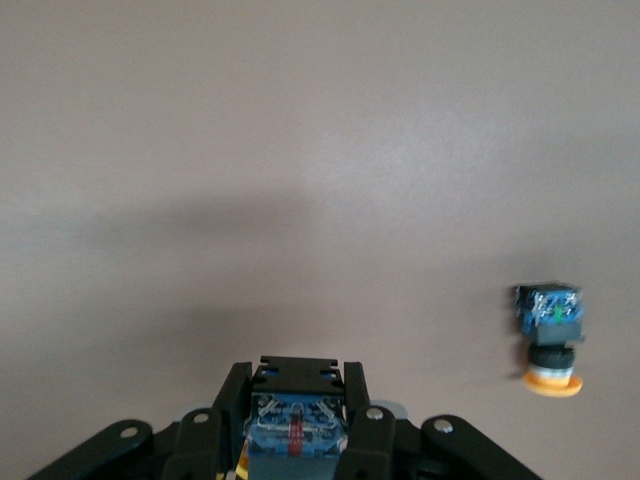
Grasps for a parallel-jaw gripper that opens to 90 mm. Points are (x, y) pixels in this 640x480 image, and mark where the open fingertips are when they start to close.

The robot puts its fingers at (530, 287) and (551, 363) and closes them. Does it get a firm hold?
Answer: No

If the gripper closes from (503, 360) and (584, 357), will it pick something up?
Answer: Yes

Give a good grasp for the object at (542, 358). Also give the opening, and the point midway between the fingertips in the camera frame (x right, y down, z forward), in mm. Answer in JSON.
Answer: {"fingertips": [[502, 343], [583, 328]], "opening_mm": 64, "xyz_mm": [170, 73, 297]}

